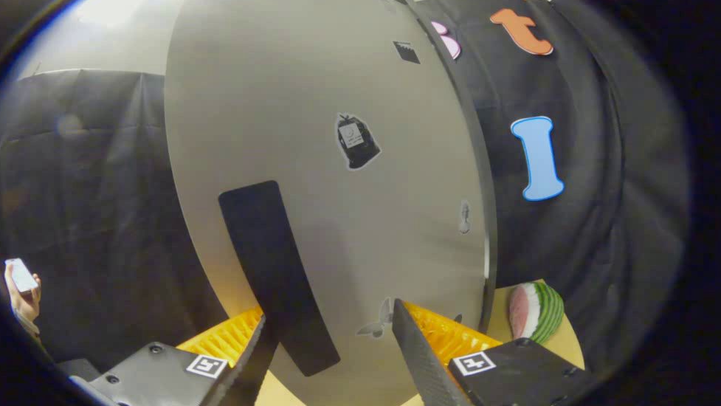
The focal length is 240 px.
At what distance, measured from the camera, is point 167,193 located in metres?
0.706

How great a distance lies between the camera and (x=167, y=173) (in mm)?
706

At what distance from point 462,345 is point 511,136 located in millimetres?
784

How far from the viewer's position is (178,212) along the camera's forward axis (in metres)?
0.738

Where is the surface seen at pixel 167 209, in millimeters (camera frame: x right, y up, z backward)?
(-727, -21, -701)

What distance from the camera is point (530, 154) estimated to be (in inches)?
24.61

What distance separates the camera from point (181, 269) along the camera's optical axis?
2.355ft

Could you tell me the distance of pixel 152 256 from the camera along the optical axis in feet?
2.045

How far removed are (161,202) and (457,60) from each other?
48.06 inches

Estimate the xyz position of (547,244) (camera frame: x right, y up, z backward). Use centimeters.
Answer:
(67.2, -16.1, -66.0)

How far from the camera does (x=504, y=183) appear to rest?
0.702m

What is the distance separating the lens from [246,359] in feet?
0.237

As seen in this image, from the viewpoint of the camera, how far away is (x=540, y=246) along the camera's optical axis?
26.61 inches

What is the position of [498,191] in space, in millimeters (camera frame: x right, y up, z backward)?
(465, 47, -720)

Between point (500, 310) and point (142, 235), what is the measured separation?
1.262 metres

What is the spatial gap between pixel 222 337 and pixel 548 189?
88.3cm
